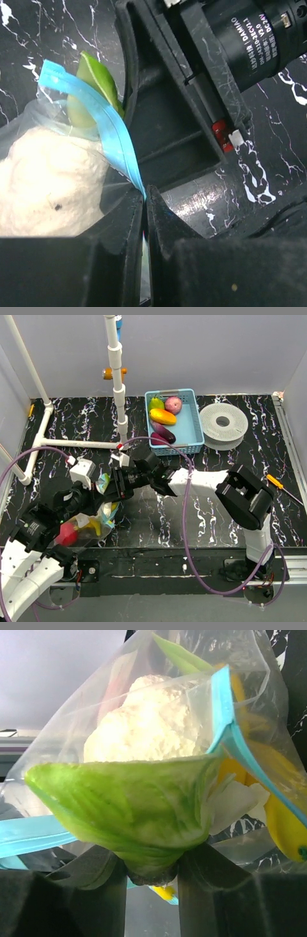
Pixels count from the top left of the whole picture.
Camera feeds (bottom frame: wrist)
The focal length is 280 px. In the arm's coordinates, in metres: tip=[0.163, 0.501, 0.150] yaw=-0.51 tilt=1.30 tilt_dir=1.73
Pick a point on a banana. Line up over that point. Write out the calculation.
Banana: pixel (286, 822)
Spot straight below the gripper: (154, 821)
Gap right in the image ~ 0.042 m
Gap up in the image ~ 0.001 m
Image right, in the arm's axes = (cos(yaw), sin(yaw)) = (cos(-0.51), sin(-0.51)) = (0.873, -0.488)
Image up, in the arm's axes = (-sin(yaw), cos(yaw)) = (0.488, 0.873)
Move = gap right * image right + gap up * image up = 0.042 * (0.873, -0.488) + 0.001 * (0.488, 0.873) = (0.037, -0.020) m
Goal = tip + move = (0.163, 0.501) + (0.037, -0.020) = (0.200, 0.481) m
Distance to move = sqrt(0.037**2 + (-0.020)**2) = 0.042 m
Lined up before the move (within 0.02 m)? 0.042 >= 0.02, so no
